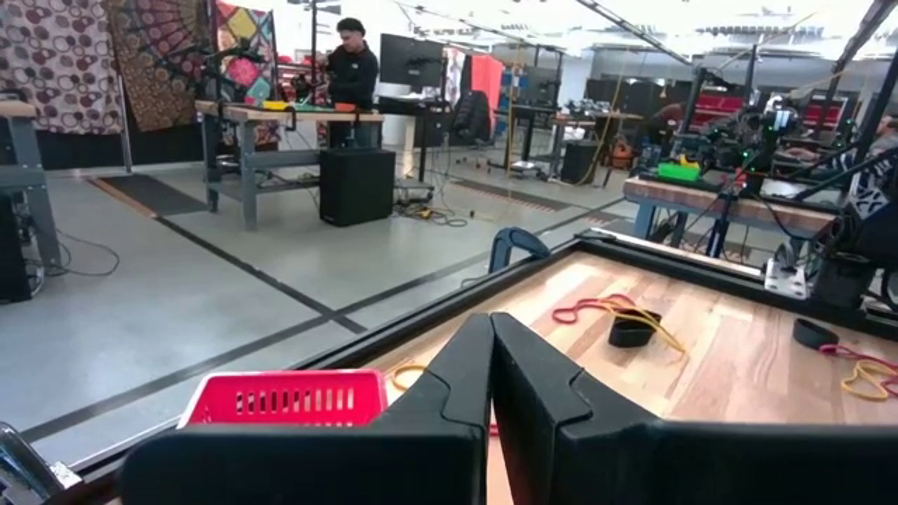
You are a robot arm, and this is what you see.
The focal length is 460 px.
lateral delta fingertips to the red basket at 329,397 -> The left-right offset of the red basket at 329,397 with respect to the end effector is 9.1 centimetres to the left.
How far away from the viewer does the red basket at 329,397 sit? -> From where the picture was taken, the red basket at 329,397 is about 29.7 centimetres away.
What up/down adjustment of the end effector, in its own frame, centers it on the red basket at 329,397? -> In the gripper frame, the vertical correction needed to align with the red basket at 329,397 is 13.2 centimetres down.
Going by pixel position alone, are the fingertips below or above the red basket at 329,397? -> In the camera image, the fingertips are above the red basket at 329,397.
